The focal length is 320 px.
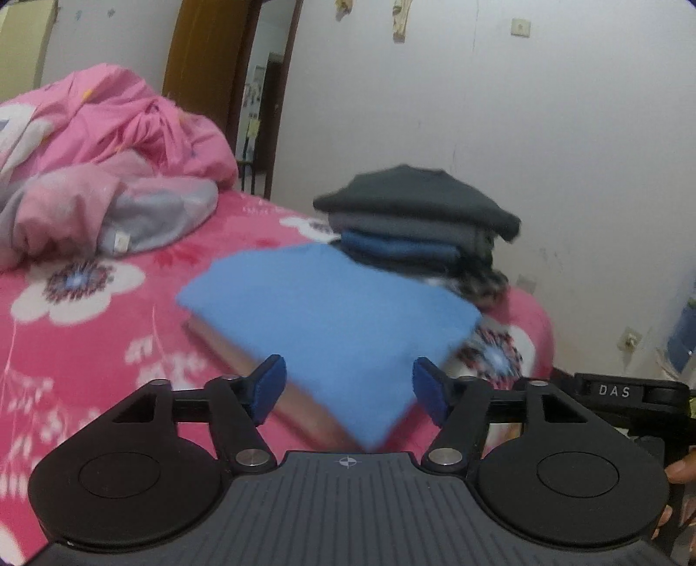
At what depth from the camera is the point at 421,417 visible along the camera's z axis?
0.27m

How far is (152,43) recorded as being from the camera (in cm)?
156.6

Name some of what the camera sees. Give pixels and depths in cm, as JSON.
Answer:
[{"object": "pink flowered bed", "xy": [87, 344], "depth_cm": 27.1}, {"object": "light blue garment", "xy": [330, 314], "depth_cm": 28.4}]

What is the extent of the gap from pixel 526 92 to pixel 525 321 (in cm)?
101.9

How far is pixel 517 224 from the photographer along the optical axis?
1.141 feet

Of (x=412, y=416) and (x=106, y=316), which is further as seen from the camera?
(x=106, y=316)

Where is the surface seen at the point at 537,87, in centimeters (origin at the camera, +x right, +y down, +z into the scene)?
(72.4, -76.3, 92.6)

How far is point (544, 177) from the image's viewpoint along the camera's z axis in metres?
1.02

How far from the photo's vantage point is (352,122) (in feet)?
5.07

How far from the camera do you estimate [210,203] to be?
0.73 meters

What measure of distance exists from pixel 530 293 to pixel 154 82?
269.4cm

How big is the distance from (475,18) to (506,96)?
0.41m

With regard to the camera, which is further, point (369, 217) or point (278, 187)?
point (278, 187)

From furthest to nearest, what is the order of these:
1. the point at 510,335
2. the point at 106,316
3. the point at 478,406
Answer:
the point at 510,335, the point at 106,316, the point at 478,406

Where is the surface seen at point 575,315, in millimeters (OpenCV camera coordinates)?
(889, 115, 1055)

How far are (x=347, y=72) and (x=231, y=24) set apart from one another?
1387mm

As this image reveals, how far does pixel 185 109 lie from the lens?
1853 mm

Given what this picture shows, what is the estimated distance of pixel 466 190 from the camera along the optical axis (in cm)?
47.1
